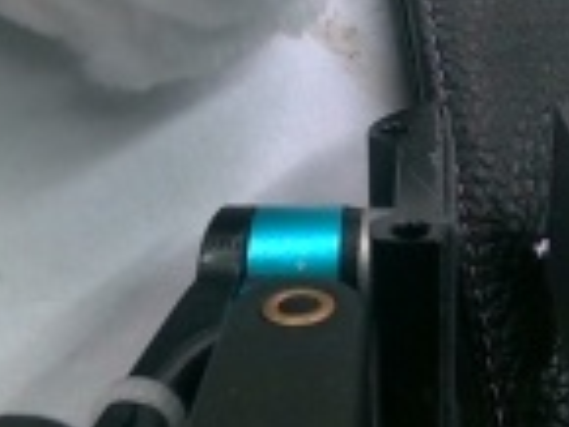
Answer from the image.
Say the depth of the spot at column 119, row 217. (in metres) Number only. 0.106
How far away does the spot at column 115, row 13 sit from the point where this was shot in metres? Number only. 0.087
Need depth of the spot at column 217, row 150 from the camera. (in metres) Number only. 0.114
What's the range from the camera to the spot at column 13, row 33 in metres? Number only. 0.113
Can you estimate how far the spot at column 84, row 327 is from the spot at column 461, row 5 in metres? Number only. 0.069
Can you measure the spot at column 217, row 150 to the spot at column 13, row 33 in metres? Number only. 0.029
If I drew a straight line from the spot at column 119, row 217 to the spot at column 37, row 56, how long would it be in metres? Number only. 0.024
